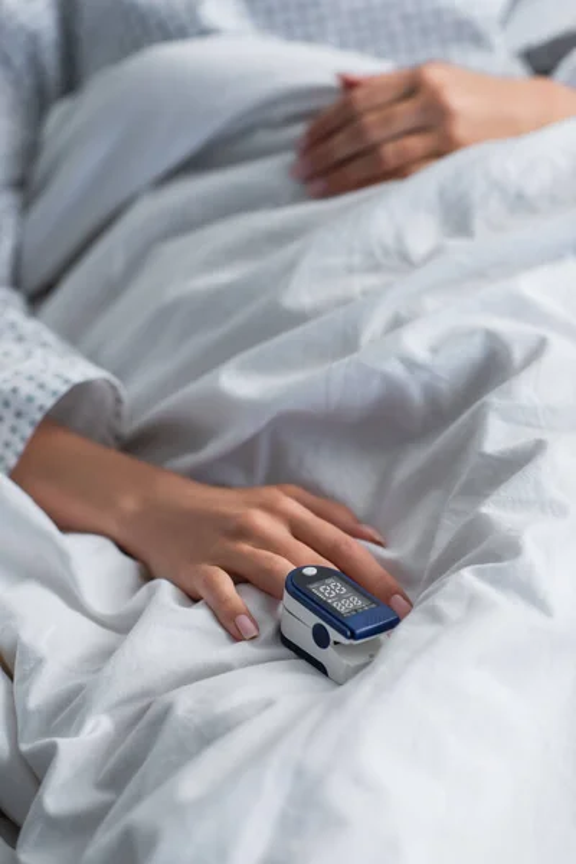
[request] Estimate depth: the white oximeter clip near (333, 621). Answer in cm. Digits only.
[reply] 67.3
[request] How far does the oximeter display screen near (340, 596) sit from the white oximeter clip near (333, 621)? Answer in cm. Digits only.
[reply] 2.1
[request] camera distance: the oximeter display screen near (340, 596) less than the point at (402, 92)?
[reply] yep
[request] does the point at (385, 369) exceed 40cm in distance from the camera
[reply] yep
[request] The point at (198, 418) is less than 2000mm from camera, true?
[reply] yep
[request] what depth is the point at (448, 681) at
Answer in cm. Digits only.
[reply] 62.1
